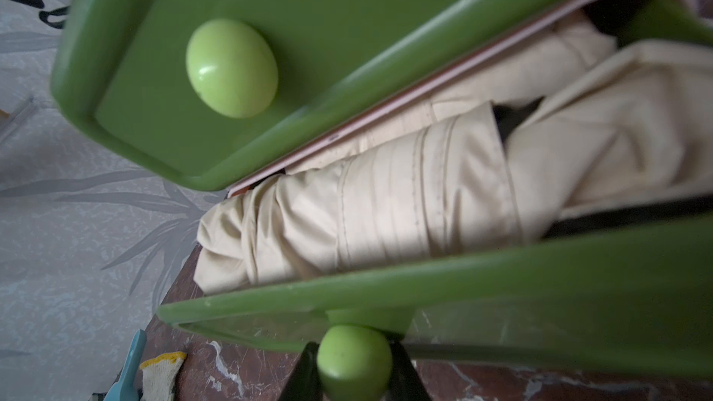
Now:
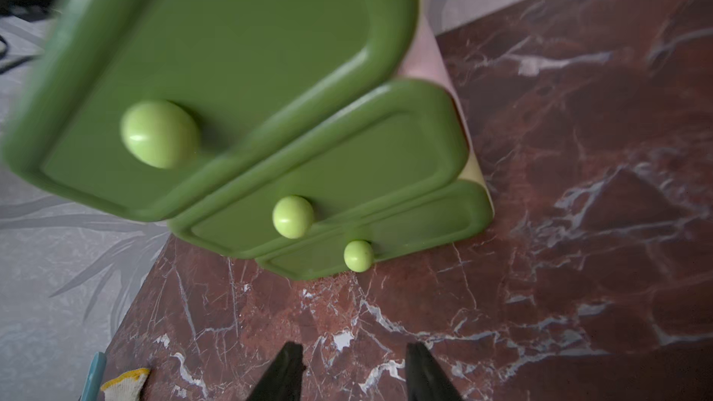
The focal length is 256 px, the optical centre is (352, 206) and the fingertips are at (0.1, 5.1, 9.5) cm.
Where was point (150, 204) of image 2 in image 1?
[205, 170]
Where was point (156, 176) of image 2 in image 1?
[216, 135]
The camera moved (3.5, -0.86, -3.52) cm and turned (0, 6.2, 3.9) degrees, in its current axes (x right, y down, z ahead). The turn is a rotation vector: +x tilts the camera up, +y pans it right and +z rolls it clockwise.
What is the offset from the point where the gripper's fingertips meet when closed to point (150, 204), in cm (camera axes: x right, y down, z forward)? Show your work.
Same point in image 1: (205, 170)
Lens distortion: small, but non-square pixels can throw off triangulation
Depth by eye ≈ 15.8 cm
Right of the camera = (x - centre x) × depth / focal length = (150 - 352) × 15.8 / 256 = -12.5 cm
Down from the camera = (y - centre y) × depth / focal length = (204 - 206) × 15.8 / 256 = -0.1 cm
From the fingertips = (right, down, depth) - fingertips = (-12.5, -0.1, 15.8) - (0.1, 5.1, 9.5) = (-12.6, -5.2, 6.3) cm
Between the fingers? no
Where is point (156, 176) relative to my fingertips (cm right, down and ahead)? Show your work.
Same point in image 1: (216, 135)
Lens distortion: small
Corrected for the turn = (216, 135) rotated by (0, -6.2, -3.9) degrees = (173, 141)
Parallax in y = 141 - 176 = -35 px
Pixels from centre = 141 - 206 = -65 px
Depth = (focal length × move down - pixels from centre × move ahead) / parallax = (256 × (-0.86) - (-65) × (-3.52)) / (-35) = (-220.16 - 228.8) / (-35) = -448.96 / (-35) = 12.8 cm
Right of the camera = (x - centre x) × depth / focal length = (156 - 352) × 12.8 / 256 = -9.8 cm
Down from the camera = (y - centre y) × depth / focal length = (176 - 206) × 12.8 / 256 = -1.5 cm
From the fingertips = (right, down, depth) - fingertips = (-9.8, -1.5, 12.8) - (0.1, 5.1, 9.5) = (-9.9, -6.6, 3.3) cm
Between the fingers? no
